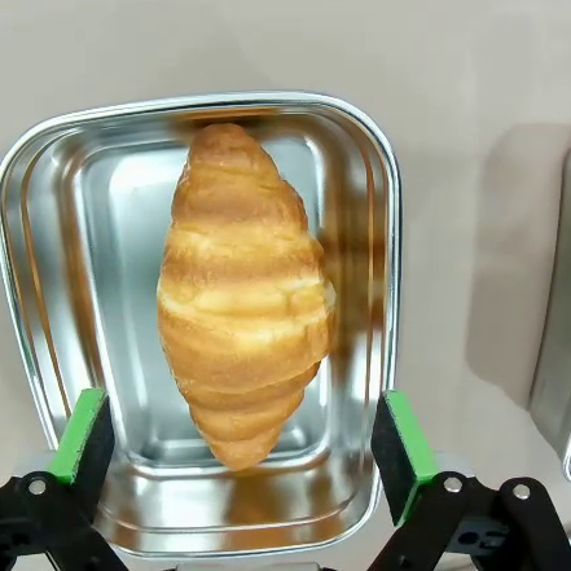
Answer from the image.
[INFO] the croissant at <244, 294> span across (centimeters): 6.2
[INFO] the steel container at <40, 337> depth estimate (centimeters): 15.6
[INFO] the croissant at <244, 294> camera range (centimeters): 15.1
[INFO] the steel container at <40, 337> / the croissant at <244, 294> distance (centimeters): 7.5
